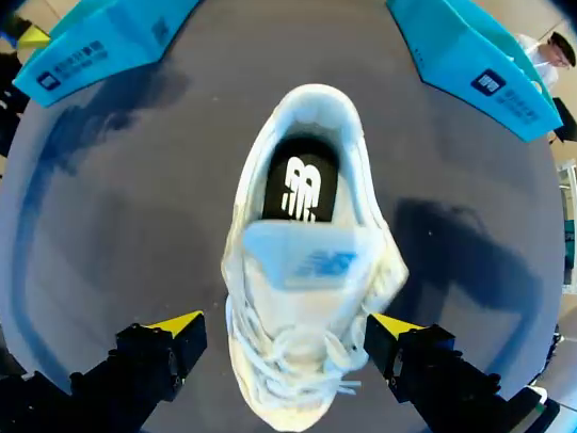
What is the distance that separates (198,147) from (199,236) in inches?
3.83

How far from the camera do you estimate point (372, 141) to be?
0.785 feet

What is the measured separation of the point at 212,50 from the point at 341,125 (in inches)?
10.47

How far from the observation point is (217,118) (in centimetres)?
23.2

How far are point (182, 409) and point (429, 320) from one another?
0.328 m

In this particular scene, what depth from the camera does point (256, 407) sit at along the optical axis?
135mm

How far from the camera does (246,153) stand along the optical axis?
0.748ft

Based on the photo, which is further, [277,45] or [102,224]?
[277,45]

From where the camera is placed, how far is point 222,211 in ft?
0.715

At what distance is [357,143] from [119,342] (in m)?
0.161

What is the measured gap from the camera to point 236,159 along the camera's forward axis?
0.226 metres

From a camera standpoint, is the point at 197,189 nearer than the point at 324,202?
No

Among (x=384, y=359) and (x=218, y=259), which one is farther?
(x=218, y=259)

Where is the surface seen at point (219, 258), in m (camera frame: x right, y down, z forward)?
(-0.068, 0.041, 0.211)

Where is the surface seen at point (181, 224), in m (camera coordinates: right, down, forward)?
(-0.110, 0.007, 0.214)

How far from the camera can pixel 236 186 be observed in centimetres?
22.2

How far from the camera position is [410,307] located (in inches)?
8.44
